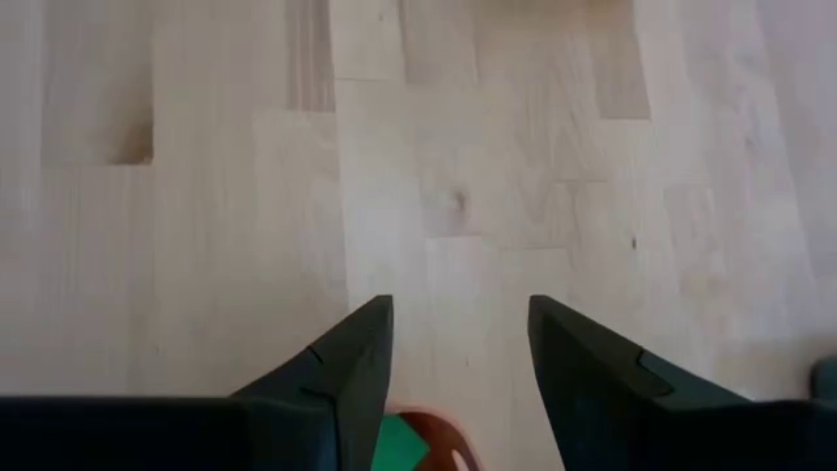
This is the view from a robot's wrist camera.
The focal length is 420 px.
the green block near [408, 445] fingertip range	0.142 meters.
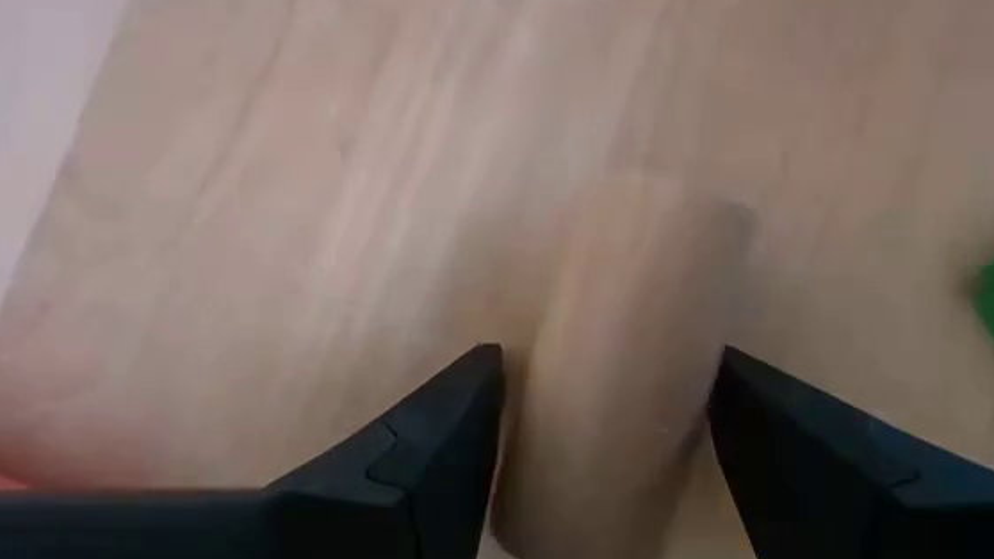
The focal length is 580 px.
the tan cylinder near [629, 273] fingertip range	0.028 meters.
